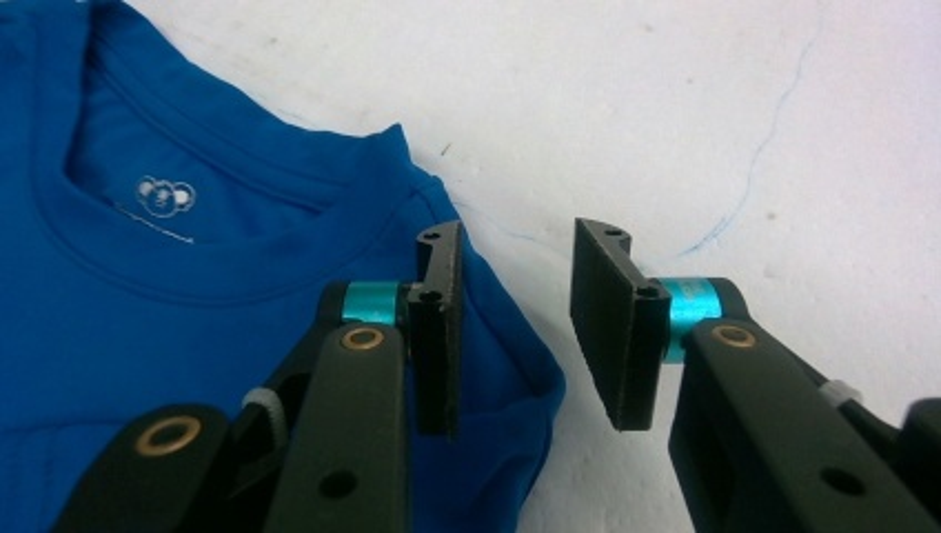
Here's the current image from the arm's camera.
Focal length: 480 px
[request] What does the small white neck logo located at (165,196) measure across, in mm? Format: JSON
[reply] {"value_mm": 11}
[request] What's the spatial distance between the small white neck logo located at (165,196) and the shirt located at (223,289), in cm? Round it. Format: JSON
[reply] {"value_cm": 4}
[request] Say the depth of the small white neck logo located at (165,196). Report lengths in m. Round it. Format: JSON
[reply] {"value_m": 0.13}
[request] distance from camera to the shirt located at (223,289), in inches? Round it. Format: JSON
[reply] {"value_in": 5}
